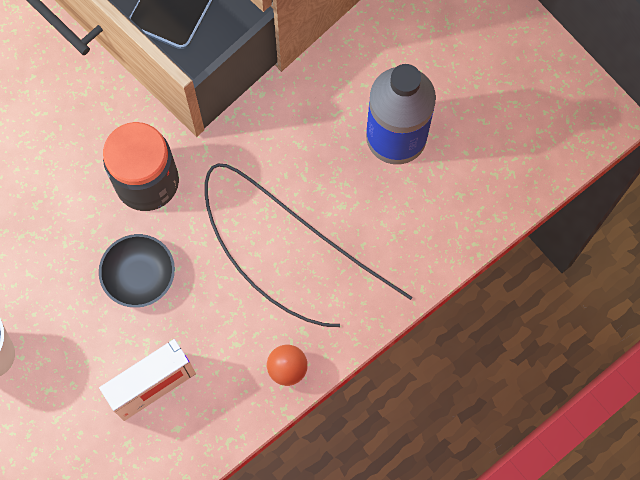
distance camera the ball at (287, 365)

126 centimeters

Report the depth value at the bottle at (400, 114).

126 centimeters

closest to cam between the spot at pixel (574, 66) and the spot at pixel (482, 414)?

the spot at pixel (574, 66)

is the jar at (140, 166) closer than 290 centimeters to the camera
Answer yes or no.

yes

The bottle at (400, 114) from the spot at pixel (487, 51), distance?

21 centimeters

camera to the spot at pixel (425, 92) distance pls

126 centimeters

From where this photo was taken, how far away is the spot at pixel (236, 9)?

142 centimeters

